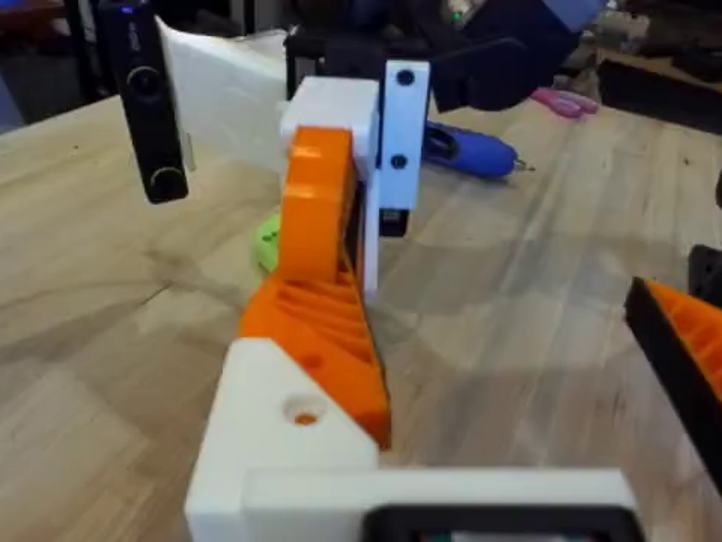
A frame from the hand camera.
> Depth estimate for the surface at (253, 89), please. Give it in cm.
27.7 cm
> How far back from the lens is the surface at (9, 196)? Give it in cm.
51.0 cm
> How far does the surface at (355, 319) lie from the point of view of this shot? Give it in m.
0.141 m
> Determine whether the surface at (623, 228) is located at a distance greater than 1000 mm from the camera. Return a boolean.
false
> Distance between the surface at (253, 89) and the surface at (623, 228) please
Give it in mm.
448 mm
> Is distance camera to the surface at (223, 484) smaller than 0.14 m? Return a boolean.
true
